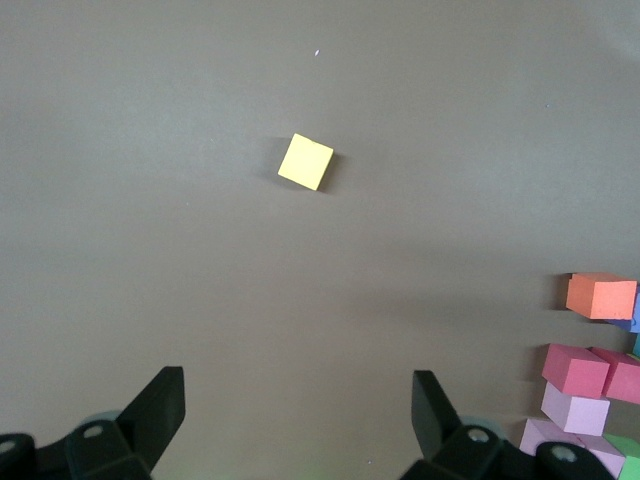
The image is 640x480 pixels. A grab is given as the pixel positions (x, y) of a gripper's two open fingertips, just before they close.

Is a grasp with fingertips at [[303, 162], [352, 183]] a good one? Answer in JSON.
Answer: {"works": false, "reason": "finger_hits_object"}

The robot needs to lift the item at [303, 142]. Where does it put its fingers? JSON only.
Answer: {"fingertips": [[282, 152], [330, 174]]}

